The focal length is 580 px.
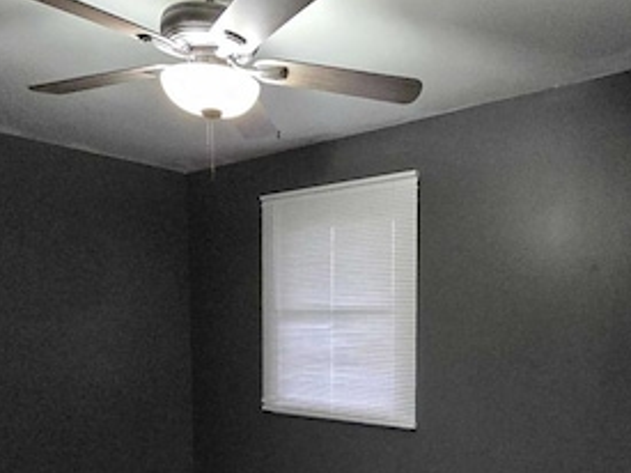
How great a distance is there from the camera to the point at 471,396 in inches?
108

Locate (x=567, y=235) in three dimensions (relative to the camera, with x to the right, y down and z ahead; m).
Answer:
(1.16, 0.00, 2.54)

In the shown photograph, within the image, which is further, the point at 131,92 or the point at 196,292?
the point at 196,292

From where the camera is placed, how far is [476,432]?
2.71 meters

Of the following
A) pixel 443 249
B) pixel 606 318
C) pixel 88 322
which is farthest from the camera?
pixel 88 322

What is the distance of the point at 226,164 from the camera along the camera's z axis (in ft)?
13.8

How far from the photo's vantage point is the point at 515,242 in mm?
2713

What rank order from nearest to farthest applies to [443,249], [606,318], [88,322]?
[606,318]
[443,249]
[88,322]

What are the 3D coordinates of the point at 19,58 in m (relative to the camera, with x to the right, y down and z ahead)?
(-1.13, -0.65, 2.70)

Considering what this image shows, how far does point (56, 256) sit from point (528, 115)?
2.81 m

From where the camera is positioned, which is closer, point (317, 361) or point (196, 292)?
point (317, 361)

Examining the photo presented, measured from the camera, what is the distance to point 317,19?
2.24 m

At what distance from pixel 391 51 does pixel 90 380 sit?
8.91 ft

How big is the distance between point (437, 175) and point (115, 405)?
8.28ft

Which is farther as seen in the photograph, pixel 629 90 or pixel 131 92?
pixel 131 92

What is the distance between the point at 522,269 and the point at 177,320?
2.56 meters

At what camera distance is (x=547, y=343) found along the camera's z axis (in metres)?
2.53

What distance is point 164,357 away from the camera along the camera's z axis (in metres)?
4.16

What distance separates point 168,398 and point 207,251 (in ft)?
3.50

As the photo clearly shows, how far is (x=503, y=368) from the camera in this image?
2654 mm

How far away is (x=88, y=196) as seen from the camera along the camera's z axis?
3946 mm

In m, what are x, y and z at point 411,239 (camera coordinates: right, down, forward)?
(0.53, 0.04, 3.08)

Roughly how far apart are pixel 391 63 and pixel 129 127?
1615 mm
